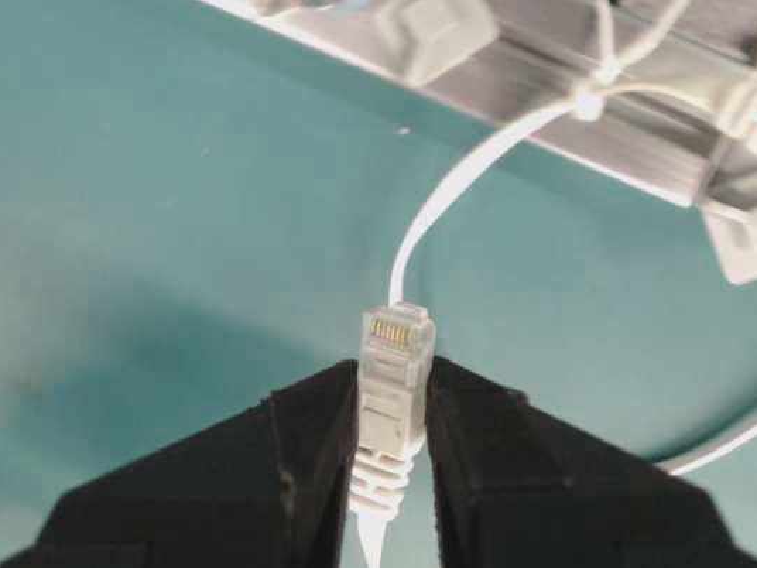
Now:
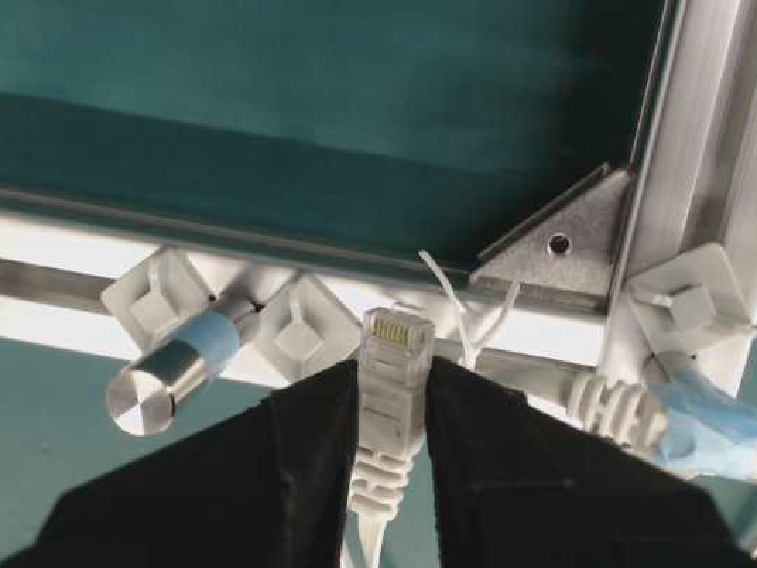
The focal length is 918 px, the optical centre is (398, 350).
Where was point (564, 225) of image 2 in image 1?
out of view
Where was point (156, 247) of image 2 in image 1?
out of view
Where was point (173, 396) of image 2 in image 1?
out of view
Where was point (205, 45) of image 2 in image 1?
out of view
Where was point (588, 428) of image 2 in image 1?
[733, 137]
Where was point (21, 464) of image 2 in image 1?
[73, 146]
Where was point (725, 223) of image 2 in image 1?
out of view
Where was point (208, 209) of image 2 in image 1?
out of view
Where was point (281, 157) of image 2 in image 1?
out of view
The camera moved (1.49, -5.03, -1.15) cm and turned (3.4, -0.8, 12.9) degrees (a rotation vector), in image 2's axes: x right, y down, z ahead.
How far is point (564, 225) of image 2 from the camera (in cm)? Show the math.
In image 1: out of view, so can't triangulate
Depth ≈ 18.7 cm
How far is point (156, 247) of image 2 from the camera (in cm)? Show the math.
In image 1: out of view, so can't triangulate
Depth ≈ 19.9 cm
